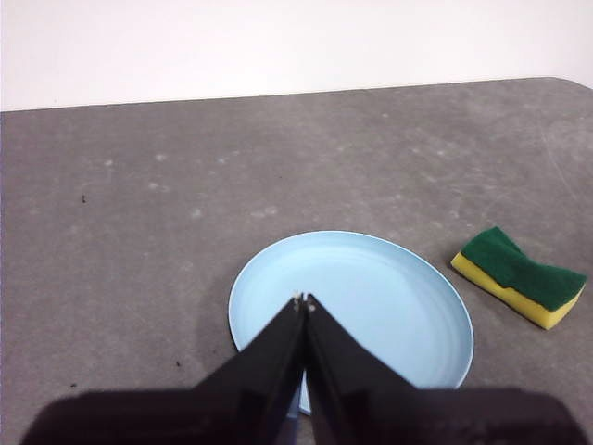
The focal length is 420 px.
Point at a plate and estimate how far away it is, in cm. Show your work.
Pixel: (410, 320)
Opposite edges: (236, 278), (471, 327)
Size in pixels = √((471 − 236)² + (327 − 278)²) = 240 px
True size ≈ 20.7 cm
Depth = focal length × true size ÷ size in pixels = 420 × 20.7 ÷ 240 = 36.2 cm
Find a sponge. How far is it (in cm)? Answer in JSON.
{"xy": [542, 292], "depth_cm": 37.6}
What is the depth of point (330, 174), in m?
0.584
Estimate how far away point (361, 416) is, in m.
0.058
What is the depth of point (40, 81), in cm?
65.6
